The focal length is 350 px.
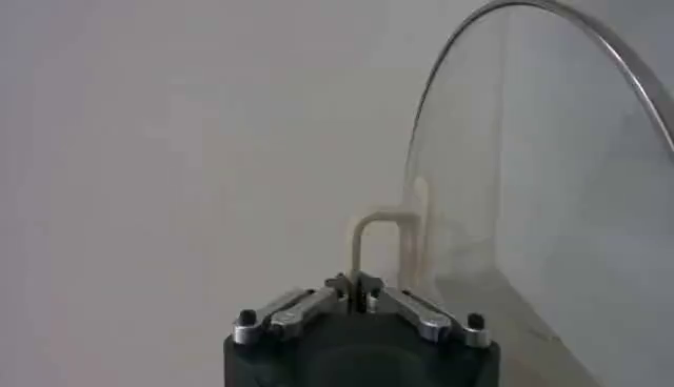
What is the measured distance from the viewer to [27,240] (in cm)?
63.8

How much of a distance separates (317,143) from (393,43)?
207 millimetres

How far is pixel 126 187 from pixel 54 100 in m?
0.191

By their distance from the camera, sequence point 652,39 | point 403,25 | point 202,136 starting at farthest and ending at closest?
1. point 202,136
2. point 403,25
3. point 652,39

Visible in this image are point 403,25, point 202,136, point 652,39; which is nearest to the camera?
point 652,39

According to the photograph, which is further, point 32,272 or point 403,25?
point 32,272

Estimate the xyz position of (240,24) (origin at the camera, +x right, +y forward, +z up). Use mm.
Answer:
(-156, 574, 281)

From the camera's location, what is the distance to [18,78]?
0.593m

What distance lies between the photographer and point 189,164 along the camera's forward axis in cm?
62.2

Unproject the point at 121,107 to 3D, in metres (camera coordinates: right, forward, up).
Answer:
(-0.376, 0.608, 0.152)

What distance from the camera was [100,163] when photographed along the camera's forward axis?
0.622 m

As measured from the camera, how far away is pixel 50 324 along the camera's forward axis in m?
0.648

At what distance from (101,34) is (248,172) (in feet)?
1.090

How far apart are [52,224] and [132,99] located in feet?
0.915

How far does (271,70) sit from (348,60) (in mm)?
132

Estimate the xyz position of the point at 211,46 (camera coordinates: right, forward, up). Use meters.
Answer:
(-0.210, 0.586, 0.250)

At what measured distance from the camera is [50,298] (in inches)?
25.26

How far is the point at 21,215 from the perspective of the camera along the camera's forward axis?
2.071 ft

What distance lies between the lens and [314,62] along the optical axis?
58.1cm

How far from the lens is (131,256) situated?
2.092 feet

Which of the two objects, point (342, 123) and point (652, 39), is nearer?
point (652, 39)

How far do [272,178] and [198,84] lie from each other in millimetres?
206

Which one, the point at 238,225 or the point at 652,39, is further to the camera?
the point at 238,225
